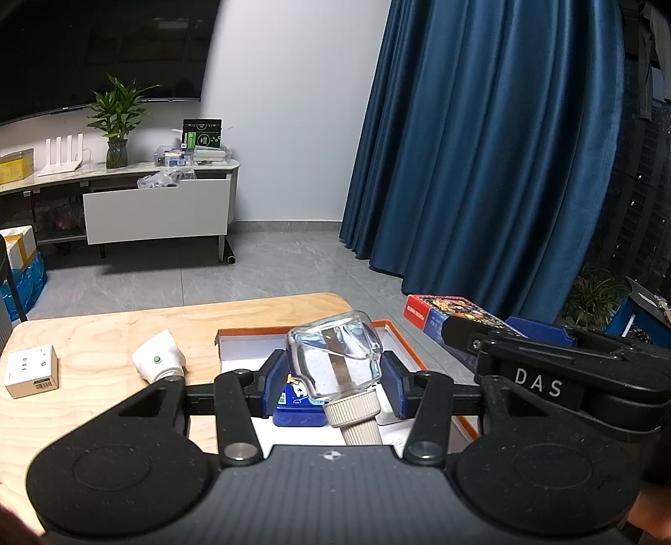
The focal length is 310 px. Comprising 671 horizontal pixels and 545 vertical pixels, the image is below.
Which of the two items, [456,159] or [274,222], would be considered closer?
[456,159]

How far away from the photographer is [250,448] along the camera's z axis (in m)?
0.060

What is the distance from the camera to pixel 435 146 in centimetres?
128.9

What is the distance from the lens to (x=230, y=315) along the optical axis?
1.489 feet

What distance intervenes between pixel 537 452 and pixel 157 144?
1.741 metres

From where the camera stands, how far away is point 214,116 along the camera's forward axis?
1.354m

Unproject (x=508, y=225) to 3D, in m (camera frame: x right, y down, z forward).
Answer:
(0.644, -0.224, 1.009)

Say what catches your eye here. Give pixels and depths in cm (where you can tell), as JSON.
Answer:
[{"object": "worktop", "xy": [105, 336], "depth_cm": 34.8}, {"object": "glass bottle", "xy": [336, 363]}, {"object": "blue curtain", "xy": [482, 159], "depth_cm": 99.6}, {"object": "white cabinet", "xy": [157, 216], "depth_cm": 106.2}]

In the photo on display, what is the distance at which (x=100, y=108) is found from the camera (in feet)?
2.947

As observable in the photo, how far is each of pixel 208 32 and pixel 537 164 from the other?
5.055ft

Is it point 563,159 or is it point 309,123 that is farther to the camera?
point 309,123

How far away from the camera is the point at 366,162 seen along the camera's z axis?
5.279 ft

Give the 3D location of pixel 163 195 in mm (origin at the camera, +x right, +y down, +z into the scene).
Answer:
(-649, -347, 1033)

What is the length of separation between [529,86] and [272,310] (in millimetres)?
1144

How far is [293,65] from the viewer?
4.423 feet

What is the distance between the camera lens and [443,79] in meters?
1.131

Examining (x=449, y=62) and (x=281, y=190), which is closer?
(x=449, y=62)

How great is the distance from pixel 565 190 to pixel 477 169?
14.46 inches
